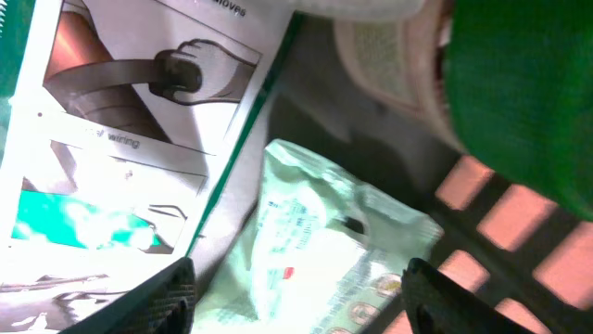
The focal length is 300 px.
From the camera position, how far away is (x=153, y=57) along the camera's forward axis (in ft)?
0.29

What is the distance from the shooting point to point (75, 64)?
0.08m

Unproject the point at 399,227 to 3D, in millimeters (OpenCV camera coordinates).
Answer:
(47, 28, 139)

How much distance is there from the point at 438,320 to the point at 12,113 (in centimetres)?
12.7

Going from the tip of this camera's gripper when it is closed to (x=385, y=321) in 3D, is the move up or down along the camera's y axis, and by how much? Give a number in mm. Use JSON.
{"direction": "down", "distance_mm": 46}

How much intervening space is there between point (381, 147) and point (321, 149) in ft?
0.09

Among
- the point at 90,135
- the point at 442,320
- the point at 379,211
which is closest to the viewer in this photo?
the point at 442,320

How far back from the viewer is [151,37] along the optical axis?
8.4cm

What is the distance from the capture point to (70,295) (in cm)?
11.6

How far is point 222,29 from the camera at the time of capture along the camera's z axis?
3.51 inches

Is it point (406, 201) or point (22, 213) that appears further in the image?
point (406, 201)

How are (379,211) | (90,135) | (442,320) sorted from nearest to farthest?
(442,320)
(90,135)
(379,211)

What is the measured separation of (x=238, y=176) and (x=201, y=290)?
0.191 ft

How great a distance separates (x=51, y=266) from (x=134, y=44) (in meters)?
0.09

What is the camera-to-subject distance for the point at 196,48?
90 mm

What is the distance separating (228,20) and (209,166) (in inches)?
1.95

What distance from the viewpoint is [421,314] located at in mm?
84

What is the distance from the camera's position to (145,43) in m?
0.08

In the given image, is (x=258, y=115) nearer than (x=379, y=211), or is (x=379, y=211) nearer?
(x=258, y=115)

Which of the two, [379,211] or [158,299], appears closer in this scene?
[158,299]

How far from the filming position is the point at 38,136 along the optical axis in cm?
8.8

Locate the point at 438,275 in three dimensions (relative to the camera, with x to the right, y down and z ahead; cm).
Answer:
(3.7, 2.8, 7.9)

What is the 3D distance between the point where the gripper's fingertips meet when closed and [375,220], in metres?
0.05

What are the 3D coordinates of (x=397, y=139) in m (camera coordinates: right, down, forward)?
(0.043, -0.012, 0.131)

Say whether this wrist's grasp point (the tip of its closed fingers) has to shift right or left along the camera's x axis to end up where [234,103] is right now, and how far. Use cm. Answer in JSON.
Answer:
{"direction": "left", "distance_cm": 2.1}

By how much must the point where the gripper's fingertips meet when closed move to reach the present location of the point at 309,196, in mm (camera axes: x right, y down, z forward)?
(5, -22, 26)

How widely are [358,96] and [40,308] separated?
148 millimetres
